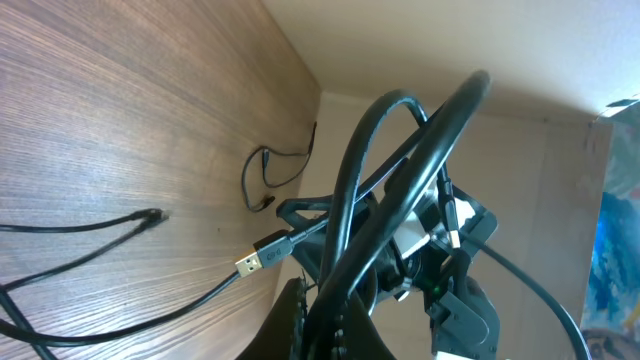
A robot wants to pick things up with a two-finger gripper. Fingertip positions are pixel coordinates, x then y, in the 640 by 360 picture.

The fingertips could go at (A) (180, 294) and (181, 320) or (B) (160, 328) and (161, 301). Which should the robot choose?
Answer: A

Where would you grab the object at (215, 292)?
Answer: [[172, 322], [173, 302]]

